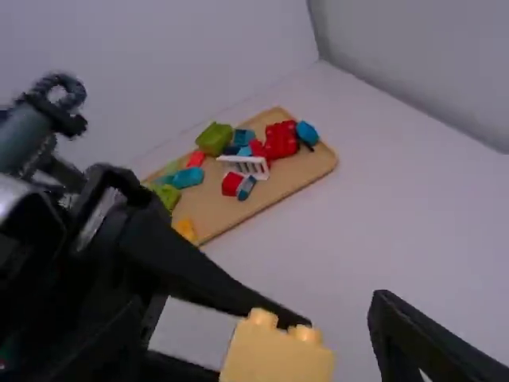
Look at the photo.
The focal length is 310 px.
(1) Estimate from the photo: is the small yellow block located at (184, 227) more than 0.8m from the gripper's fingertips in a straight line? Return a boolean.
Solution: false
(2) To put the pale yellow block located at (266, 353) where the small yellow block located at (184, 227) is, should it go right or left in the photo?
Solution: left
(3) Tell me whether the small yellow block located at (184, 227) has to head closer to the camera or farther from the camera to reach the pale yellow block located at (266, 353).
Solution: closer
